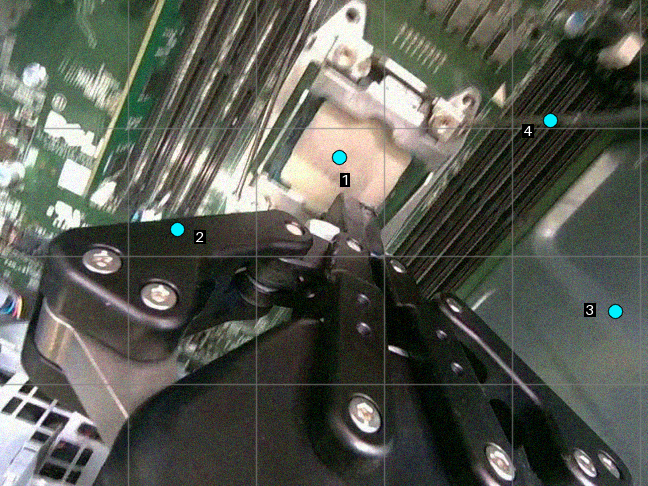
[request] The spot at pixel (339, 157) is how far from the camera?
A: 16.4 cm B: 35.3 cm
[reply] A
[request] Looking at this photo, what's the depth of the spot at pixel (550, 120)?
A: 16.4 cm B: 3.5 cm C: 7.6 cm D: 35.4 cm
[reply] A
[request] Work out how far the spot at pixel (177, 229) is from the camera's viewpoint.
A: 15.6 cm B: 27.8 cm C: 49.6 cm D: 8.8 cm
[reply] D
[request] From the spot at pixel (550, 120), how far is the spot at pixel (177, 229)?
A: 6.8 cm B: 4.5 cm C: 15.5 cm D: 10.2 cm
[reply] C
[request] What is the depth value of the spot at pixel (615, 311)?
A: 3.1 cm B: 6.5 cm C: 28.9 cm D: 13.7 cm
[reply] D
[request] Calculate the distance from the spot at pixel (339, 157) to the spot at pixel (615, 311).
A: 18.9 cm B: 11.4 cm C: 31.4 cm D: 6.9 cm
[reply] B
